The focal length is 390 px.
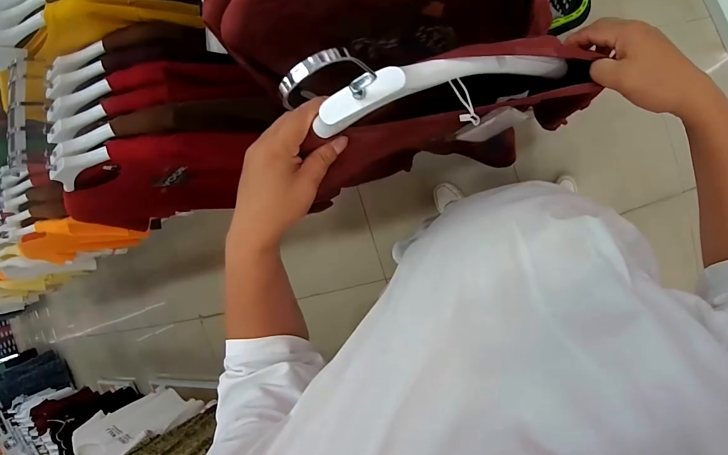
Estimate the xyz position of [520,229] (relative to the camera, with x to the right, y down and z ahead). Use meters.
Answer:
(0.130, 0.002, 0.305)

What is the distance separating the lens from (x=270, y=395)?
308 mm

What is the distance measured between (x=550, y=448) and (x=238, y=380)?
29.5 centimetres

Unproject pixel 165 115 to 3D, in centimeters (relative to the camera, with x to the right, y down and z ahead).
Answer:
(-30.0, -16.5, 50.6)

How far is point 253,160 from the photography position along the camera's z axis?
325 mm

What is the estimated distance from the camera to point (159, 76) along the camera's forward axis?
1.680 feet

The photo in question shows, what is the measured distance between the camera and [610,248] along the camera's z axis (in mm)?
271

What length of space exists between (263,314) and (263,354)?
4.5 centimetres

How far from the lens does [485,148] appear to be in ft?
2.356

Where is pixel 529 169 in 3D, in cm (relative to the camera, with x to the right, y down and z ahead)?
(56.1, -19.8, 122.0)

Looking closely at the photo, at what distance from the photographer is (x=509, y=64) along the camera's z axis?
0.996 ft

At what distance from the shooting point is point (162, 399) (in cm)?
143.8

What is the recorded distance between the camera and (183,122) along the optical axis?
1.698 feet

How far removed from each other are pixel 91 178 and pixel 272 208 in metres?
0.529

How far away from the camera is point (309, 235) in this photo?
154.9 centimetres
